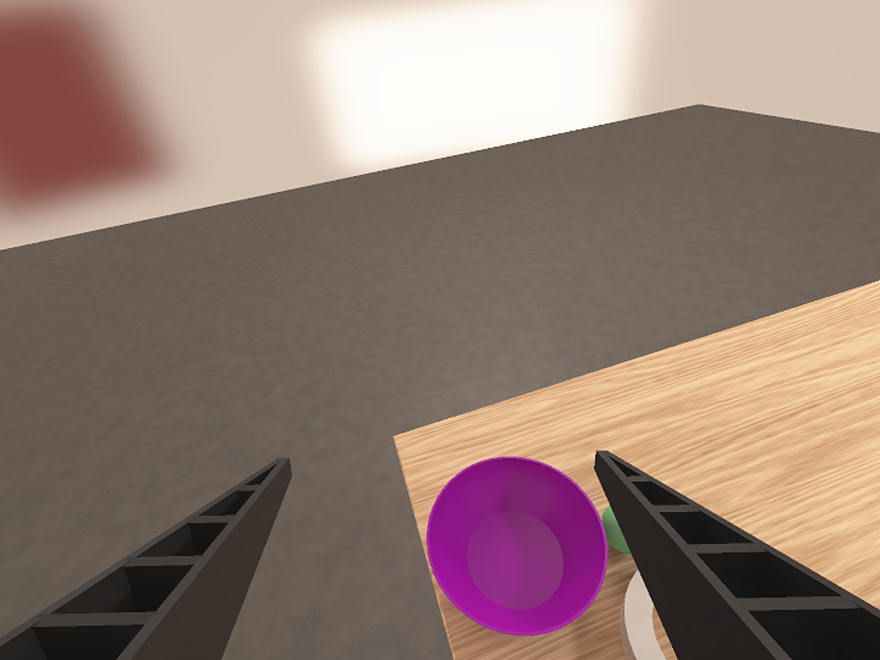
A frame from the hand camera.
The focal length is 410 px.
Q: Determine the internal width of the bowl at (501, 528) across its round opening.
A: 14.1 centimeters.
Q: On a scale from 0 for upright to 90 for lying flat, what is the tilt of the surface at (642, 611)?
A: 90 deg.
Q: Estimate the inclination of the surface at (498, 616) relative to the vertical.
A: 37 deg.
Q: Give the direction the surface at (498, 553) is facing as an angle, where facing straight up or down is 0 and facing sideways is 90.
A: 0 deg.
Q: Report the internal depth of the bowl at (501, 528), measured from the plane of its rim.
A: 4.4 centimeters.
